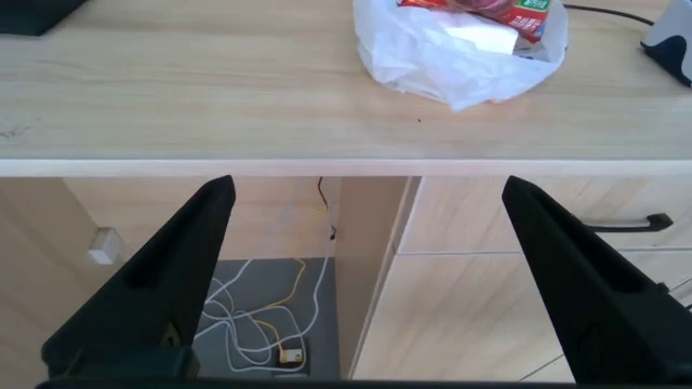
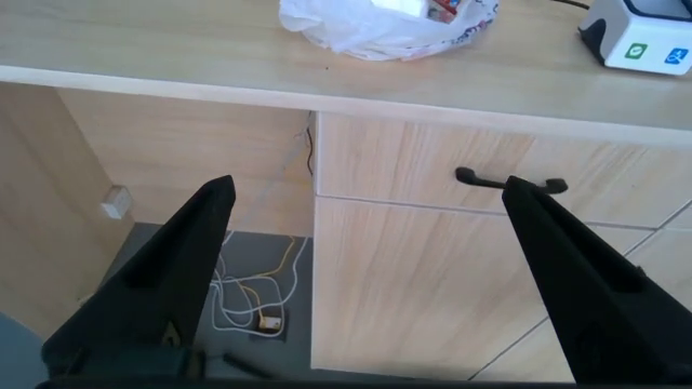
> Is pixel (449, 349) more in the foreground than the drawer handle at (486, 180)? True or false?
False.
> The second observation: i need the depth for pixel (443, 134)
35.4 cm.
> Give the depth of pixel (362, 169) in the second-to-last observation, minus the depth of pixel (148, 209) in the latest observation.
-96.2 cm.
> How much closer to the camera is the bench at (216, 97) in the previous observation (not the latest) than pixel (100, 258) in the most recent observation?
81.7 cm.
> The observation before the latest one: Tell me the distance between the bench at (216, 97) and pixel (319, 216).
74.8 cm.
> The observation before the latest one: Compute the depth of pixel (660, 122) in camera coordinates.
34.9 cm.
